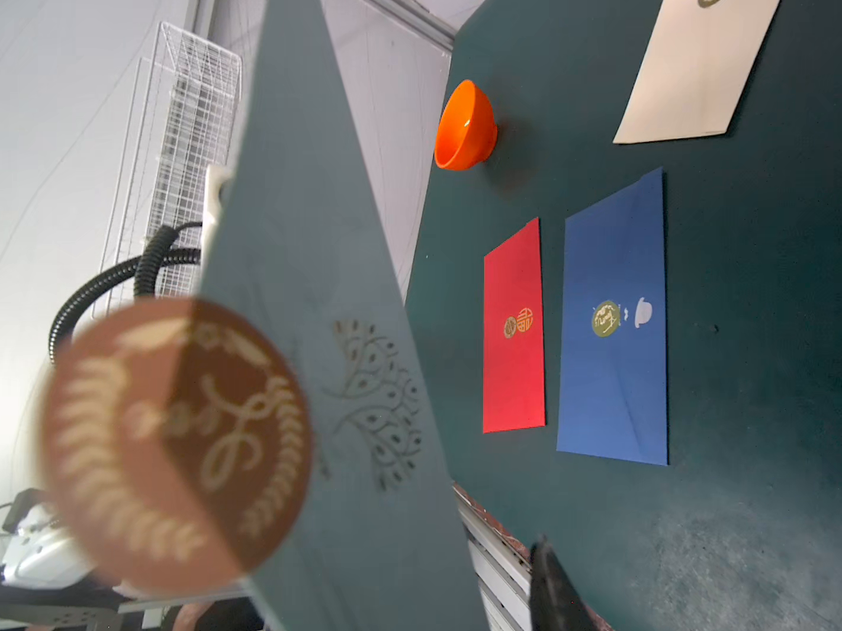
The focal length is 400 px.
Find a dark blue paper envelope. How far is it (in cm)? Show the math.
Position in the image: (614, 347)
Edge pixels: (609, 196), (612, 457)
Size in pixels = sqrt((612 - 609)**2 + (457 - 196)**2) = 261 px
Real size ~ 21.6 cm
Depth = focal length * real size / size in pixels = 400 * 21.6 / 261 = 33.1 cm
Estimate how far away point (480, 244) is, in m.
0.545
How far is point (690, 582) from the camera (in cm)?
25.6
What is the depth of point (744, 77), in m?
0.279
